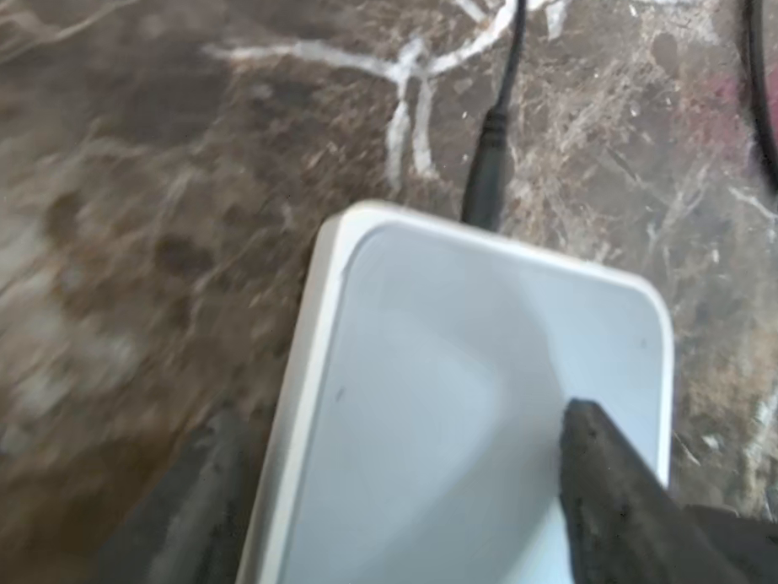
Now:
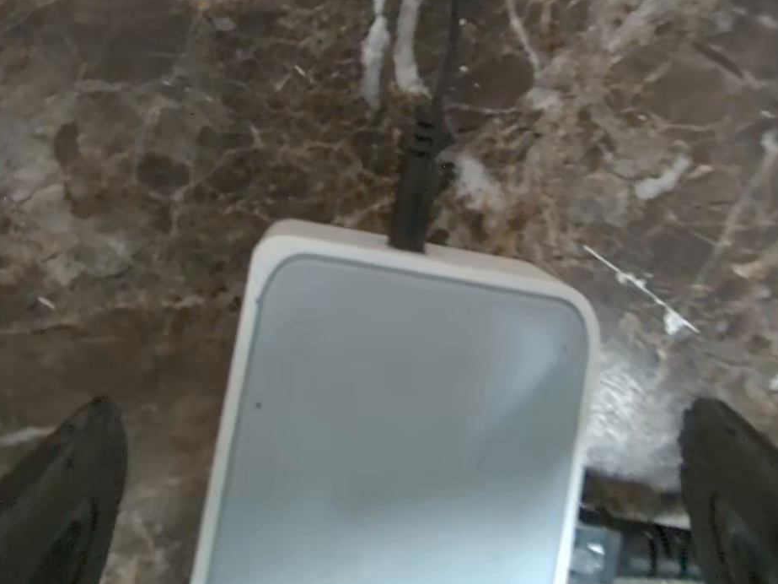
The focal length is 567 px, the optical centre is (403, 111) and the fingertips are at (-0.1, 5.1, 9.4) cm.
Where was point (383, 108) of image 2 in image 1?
[403, 190]
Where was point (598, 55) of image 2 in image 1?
[554, 154]
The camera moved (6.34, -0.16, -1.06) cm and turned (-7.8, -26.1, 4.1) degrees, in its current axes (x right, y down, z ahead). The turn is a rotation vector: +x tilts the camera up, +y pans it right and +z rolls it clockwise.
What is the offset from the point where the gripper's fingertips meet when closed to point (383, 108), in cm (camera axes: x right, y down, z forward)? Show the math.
Same point in image 1: (403, 190)
Lens distortion: small
Without the rotation = (403, 190) rotated by (7.8, 26.1, -4.1) degrees = (683, 105)
Shift in x = 683 - 383 = 300 px
Pixels from centre = 683 - 403 = 280 px
Depth = (focal length * move right - pixels from centre * move ahead) / shift = (567 * 6.34 - 280 * (-1.06)) / 300 = (3594.78 - (-296.8)) / 300 = 3891.58 / 300 = 13.0 cm
Right of the camera = (x - centre x) * depth / focal length = (383 - 403) * 13.0 / 567 = -0.5 cm
Down from the camera = (y - centre y) * depth / focal length = (108 - 111) * 13.0 / 567 = -0.1 cm
From the fingertips = (right, down, depth) - fingertips = (-0.5, -0.1, 13.0) - (-0.1, 5.1, 9.4) = (-0.4, -5.2, 3.6) cm
Between the fingers? no
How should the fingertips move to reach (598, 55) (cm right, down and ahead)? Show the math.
Same point in image 1: (554, 154)
Lens distortion: small
Without the rotation = (554, 154) rotated by (7.8, 26.1, -4.1) degrees = (897, 51)
Shift in x = 897 - 598 = 299 px
Pixels from centre = 897 - 403 = 494 px
Depth = (focal length * move right - pixels from centre * move ahead) / shift = (567 * 6.34 - 494 * (-1.06)) / 299 = (3594.78 - (-523.64)) / 299 = 4118.42 / 299 = 13.8 cm
Right of the camera = (x - centre x) * depth / focal length = (598 - 403) * 13.8 / 567 = 4.7 cm
Down from the camera = (y - centre y) * depth / focal length = (55 - 111) * 13.8 / 567 = -1.4 cm
From the fingertips = (right, down, depth) - fingertips = (4.7, -1.4, 13.8) - (-0.1, 5.1, 9.4) = (4.8, -6.5, 4.4) cm
Between the fingers? no
